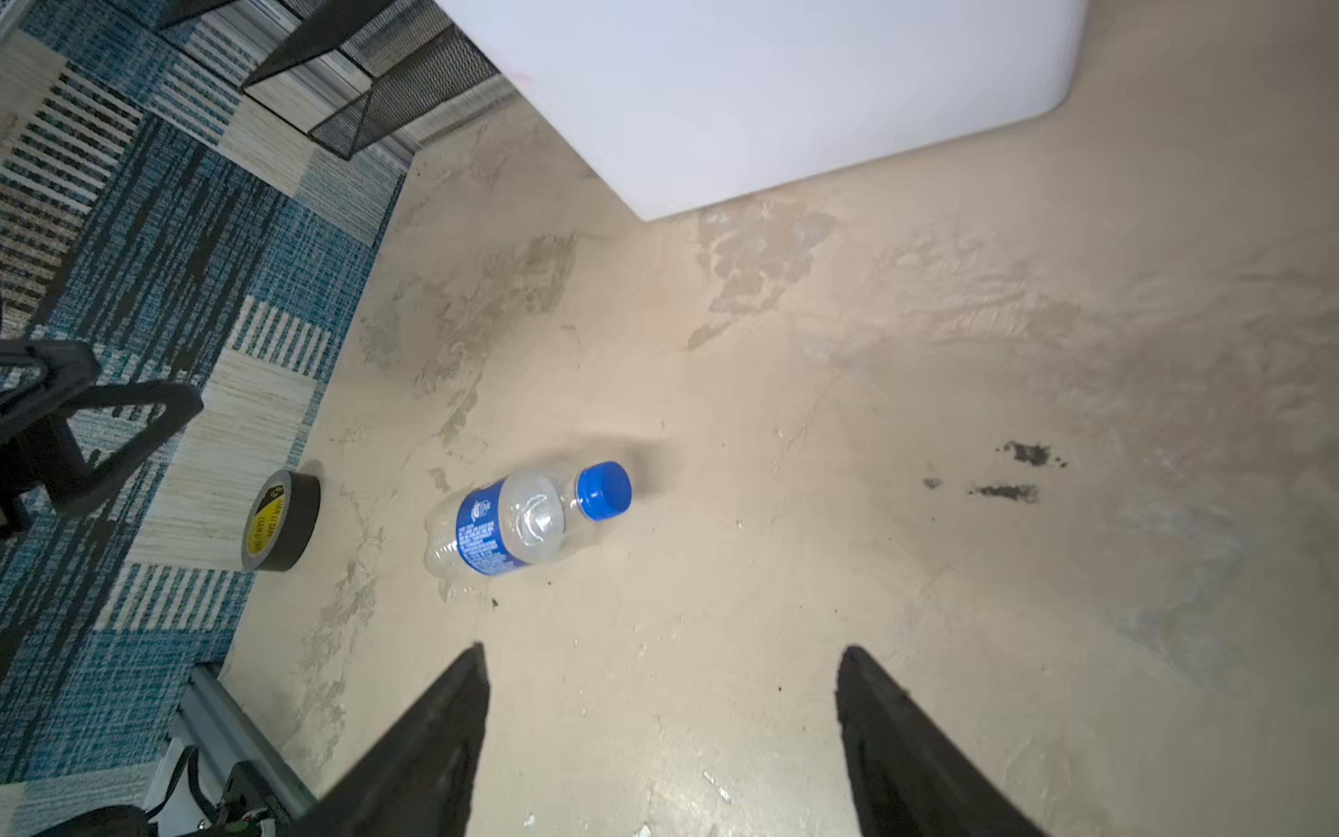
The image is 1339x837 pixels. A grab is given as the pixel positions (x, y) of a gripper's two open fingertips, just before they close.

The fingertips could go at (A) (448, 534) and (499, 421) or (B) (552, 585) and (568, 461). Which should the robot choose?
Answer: B

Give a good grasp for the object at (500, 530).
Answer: [[501, 593], [562, 462]]

